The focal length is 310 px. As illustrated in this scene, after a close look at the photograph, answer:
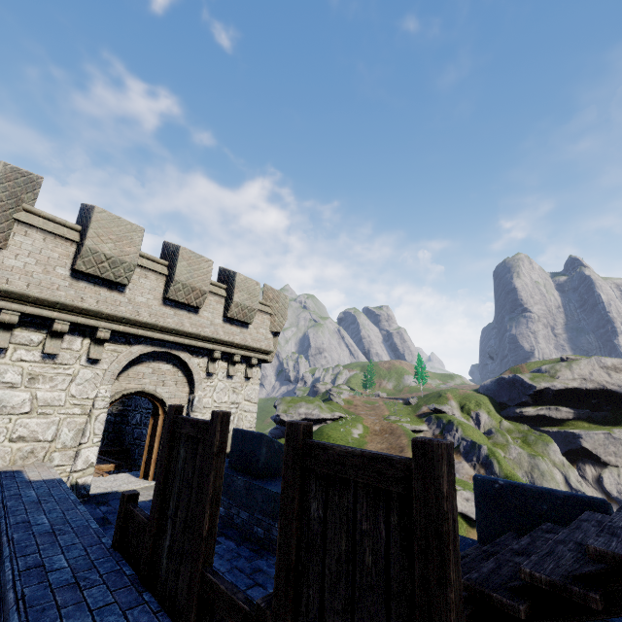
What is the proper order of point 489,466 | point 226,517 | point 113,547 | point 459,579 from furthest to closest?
point 489,466 > point 226,517 > point 113,547 > point 459,579

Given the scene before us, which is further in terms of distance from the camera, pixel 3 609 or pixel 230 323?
pixel 230 323

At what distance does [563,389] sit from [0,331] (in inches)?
3006

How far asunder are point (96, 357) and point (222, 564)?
20.6 feet

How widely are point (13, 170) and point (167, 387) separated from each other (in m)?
7.17

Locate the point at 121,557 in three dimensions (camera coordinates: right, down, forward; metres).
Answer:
(-2.18, 2.84, 3.59)

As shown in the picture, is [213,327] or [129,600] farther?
[213,327]

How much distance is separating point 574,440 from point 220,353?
2702 inches

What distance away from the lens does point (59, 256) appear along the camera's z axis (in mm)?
7973

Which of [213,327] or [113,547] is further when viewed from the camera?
[213,327]

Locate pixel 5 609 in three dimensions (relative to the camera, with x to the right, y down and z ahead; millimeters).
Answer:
(-2787, 2725, 2836)

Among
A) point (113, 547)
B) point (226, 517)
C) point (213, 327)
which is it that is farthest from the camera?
point (213, 327)

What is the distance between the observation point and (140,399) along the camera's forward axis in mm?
16031

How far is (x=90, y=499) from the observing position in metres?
8.22

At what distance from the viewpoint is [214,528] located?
2635 millimetres

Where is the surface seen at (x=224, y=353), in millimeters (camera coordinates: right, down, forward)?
(-3483, 1693, 12453)

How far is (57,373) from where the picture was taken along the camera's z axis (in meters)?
8.07

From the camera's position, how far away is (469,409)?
6316 cm

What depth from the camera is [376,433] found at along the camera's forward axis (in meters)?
51.1

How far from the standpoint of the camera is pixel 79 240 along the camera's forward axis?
8.29 metres

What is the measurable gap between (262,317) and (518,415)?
66.4 metres

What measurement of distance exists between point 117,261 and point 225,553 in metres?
7.58

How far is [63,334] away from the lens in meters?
8.10
